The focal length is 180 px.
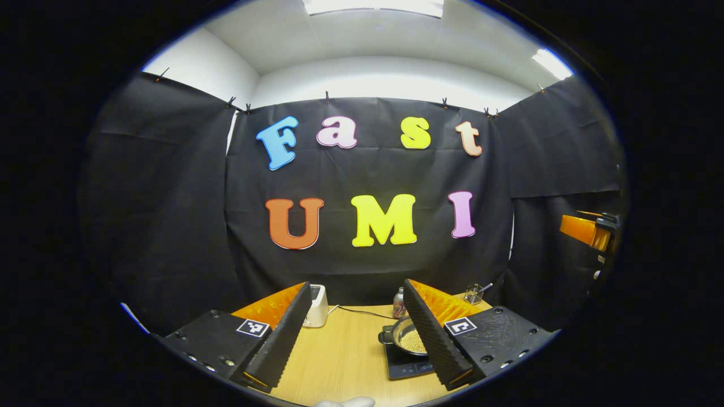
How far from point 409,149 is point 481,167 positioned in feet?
1.605

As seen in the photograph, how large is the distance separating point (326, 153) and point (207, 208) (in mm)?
746

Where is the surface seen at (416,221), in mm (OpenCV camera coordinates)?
(298, 92, 932)

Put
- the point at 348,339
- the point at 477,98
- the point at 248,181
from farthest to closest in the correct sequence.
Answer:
the point at 477,98
the point at 248,181
the point at 348,339

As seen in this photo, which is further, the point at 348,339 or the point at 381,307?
the point at 381,307

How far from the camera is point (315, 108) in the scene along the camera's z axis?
957mm

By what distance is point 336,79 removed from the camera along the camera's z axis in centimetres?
112.9

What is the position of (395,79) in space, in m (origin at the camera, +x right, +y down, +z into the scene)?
(0.287, -1.183, 1.129)

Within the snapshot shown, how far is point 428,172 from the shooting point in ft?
3.187

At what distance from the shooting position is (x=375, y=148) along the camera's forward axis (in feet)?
3.147

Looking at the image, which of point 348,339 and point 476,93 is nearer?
point 348,339

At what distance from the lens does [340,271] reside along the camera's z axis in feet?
2.926

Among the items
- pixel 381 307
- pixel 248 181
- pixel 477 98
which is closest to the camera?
pixel 381 307

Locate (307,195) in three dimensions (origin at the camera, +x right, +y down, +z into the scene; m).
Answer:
(-0.277, -0.062, 0.930)

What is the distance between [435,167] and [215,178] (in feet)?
4.152

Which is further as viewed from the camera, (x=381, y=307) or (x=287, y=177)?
(x=287, y=177)

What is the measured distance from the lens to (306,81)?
1.133 meters

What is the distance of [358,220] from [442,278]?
2.085 feet

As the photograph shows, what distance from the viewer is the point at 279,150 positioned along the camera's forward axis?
942 millimetres

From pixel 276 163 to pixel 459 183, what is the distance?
1.084 m

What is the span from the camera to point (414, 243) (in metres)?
0.918

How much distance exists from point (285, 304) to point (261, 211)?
927 mm

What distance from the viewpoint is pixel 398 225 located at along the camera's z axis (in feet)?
3.045
